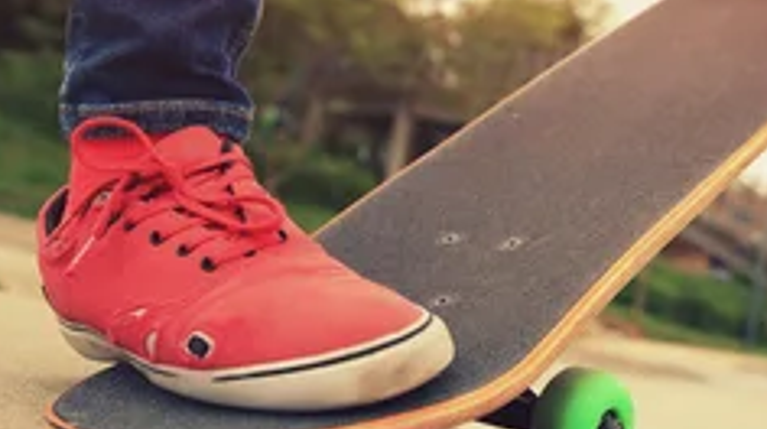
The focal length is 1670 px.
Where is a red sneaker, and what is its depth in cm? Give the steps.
Location: (219, 281)
Edge pixels: (53, 196), (417, 385)
Apparent span = sqrt((417 - 53)**2 + (385 - 196)**2) = 410 px
Real span ~ 23.0 cm
Depth = focal length * real span / apparent span = 1670 * 23.0 / 410 = 93.7 cm
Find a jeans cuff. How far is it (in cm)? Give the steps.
Location: (164, 115)
Edge pixels: (60, 112), (251, 118)
Apparent span = sqrt((251 - 60)**2 + (118 - 112)**2) = 191 px
Real span ~ 11.1 cm
Depth = focal length * real span / apparent span = 1670 * 11.1 / 191 = 97.1 cm
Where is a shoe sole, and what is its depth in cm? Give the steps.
Location: (297, 375)
Edge pixels: (79, 352), (453, 359)
Apparent span = sqrt((453 - 79)**2 + (359 - 352)**2) = 374 px
Real span ~ 19.8 cm
Depth = focal length * real span / apparent span = 1670 * 19.8 / 374 = 88.4 cm
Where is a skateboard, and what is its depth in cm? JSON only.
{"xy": [573, 206], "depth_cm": 117.7}
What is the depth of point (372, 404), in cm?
91.3
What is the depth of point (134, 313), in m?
0.940
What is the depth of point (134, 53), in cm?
94.8
